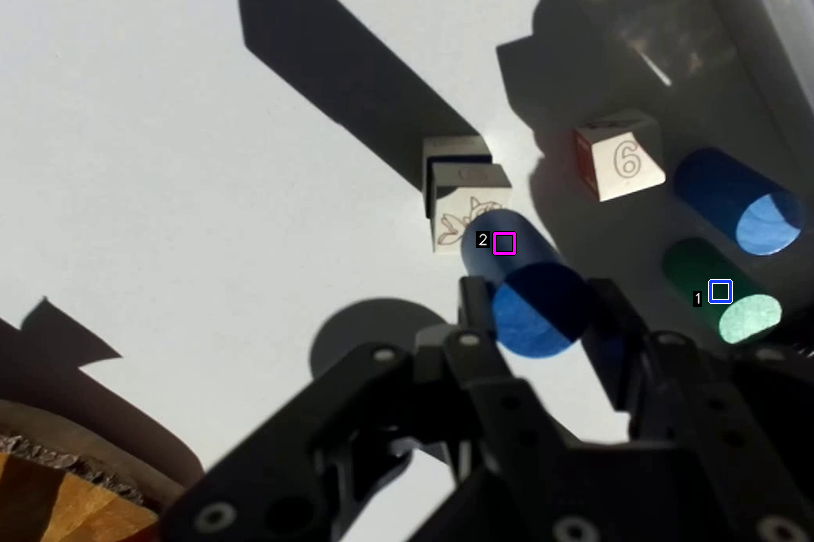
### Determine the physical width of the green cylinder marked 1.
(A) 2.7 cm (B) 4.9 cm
(A) 2.7 cm

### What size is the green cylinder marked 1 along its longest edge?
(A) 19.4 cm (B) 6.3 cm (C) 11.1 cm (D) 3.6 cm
(B) 6.3 cm

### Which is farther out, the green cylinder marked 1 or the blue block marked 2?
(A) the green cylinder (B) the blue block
(A) the green cylinder

